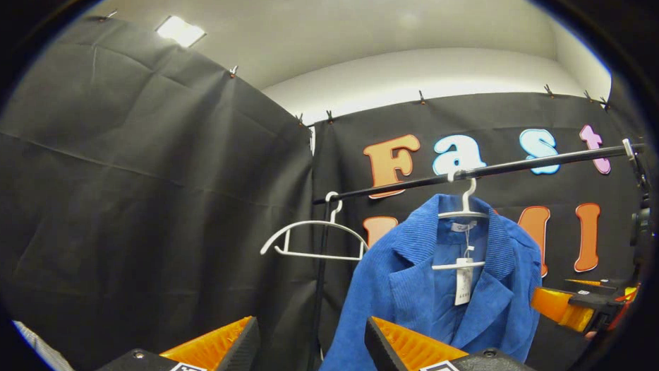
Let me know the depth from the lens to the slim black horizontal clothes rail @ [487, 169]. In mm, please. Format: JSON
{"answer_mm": 323}
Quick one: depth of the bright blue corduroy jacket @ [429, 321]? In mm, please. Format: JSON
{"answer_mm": 246}
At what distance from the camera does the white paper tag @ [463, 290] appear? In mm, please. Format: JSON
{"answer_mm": 285}
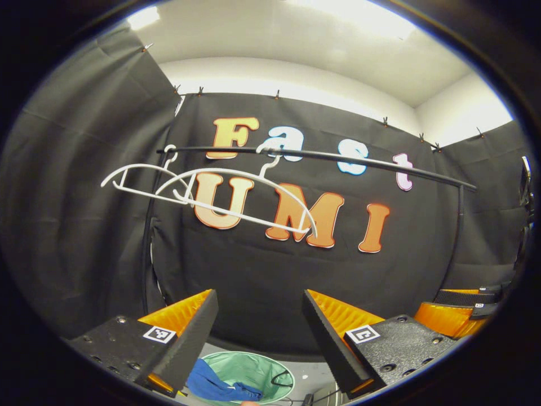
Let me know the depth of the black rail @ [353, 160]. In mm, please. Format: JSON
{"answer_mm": 367}
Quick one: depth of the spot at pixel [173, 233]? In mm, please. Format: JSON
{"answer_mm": 927}
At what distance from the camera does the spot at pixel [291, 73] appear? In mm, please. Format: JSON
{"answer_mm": 1459}
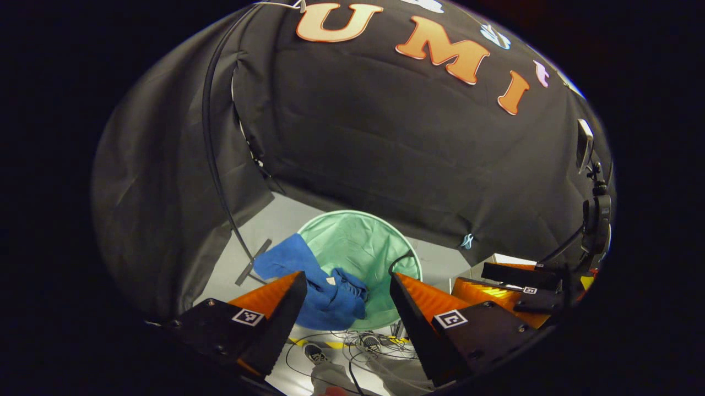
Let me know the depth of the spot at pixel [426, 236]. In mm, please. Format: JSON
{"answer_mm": 1232}
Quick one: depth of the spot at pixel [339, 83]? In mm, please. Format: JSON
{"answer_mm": 552}
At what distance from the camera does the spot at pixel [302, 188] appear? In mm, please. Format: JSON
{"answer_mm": 1108}
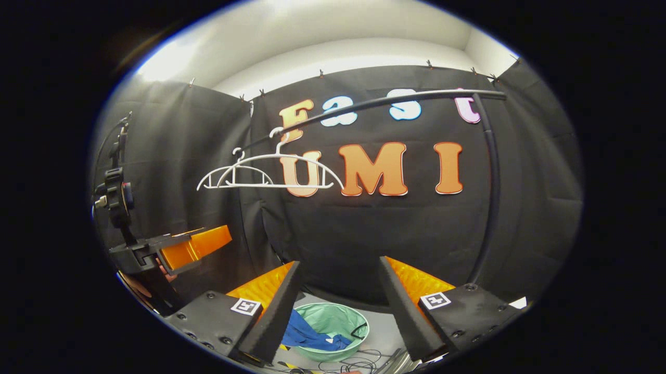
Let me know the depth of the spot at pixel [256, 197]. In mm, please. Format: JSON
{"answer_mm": 1252}
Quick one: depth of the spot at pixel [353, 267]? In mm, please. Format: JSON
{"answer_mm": 1026}
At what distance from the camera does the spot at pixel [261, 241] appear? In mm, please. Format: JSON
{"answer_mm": 1234}
